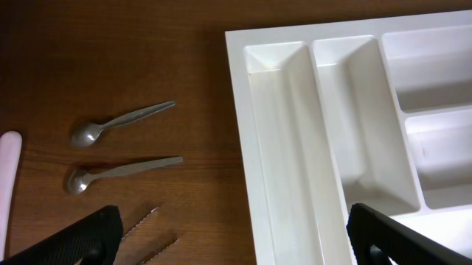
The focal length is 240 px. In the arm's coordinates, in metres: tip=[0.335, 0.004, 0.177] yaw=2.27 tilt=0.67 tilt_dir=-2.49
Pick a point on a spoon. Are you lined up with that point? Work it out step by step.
Spoon: at (85, 135)
Spot straight below the gripper: (229, 196)
Error right in the picture ~ -0.167 m
Error up in the picture ~ 0.067 m
Picture right, in the arm's axes = (cos(yaw), sin(yaw)) = (cos(2.27), sin(2.27)) = (-0.644, 0.765)
Picture up, in the arm's axes = (-sin(yaw), cos(yaw)) = (-0.765, -0.644)
Move = error right * picture right + error up * picture up = -0.167 * (-0.644, 0.765) + 0.067 * (-0.765, -0.644) = (0.056, -0.171) m
New position = tip + move = (0.335, 0.004) + (0.056, -0.171) = (0.391, -0.167) m
Length of the move = sqrt(0.056**2 + (-0.171)**2) = 0.180 m
Lined up (within 0.02 m)? 0.180 >= 0.02, so no
